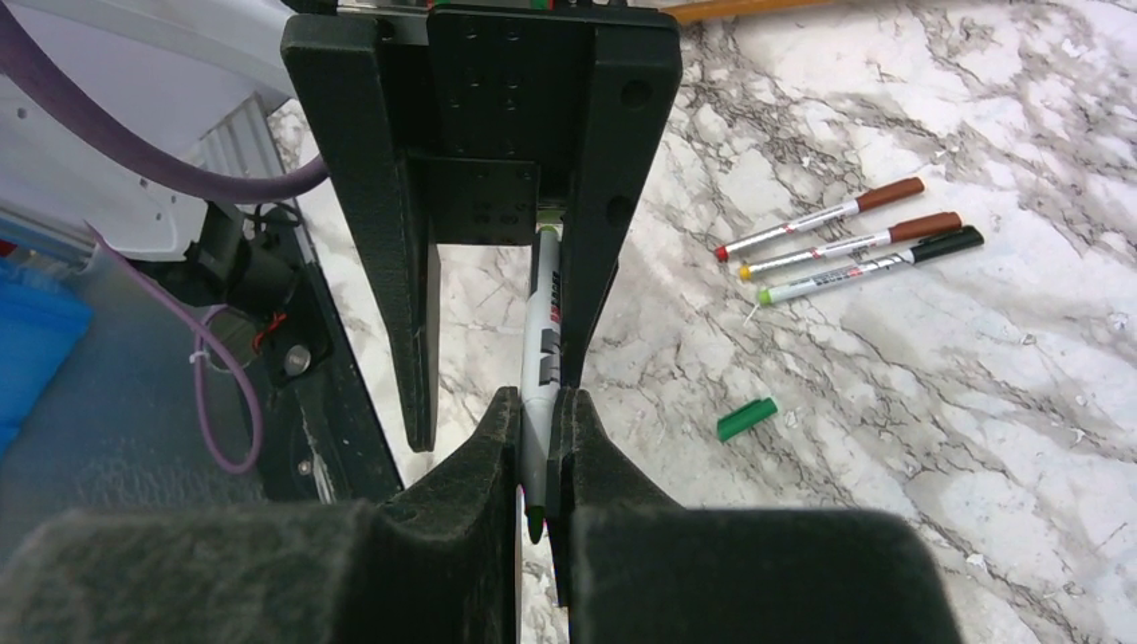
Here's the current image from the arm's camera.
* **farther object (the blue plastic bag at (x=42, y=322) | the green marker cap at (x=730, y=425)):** blue plastic bag
